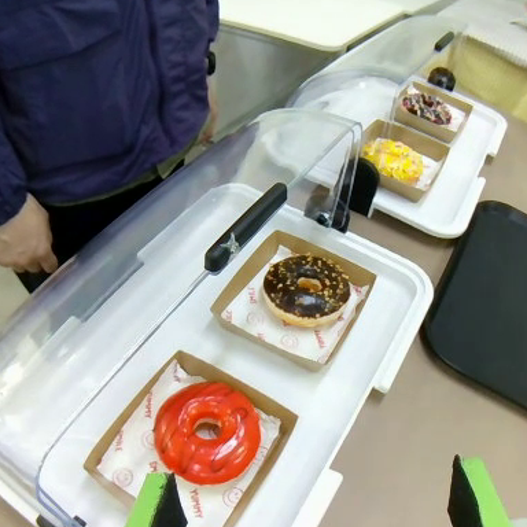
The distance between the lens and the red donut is 384 mm.
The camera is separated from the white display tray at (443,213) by 662 mm.
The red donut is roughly 87 mm across.
